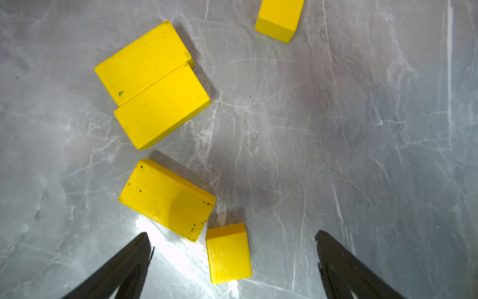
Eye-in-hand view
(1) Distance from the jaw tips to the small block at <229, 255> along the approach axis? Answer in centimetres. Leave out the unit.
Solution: 1.2
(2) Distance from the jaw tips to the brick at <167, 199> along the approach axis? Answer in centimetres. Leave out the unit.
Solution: 2.5
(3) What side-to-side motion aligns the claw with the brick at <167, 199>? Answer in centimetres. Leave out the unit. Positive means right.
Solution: -4.7
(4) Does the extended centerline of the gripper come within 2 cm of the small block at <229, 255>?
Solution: No
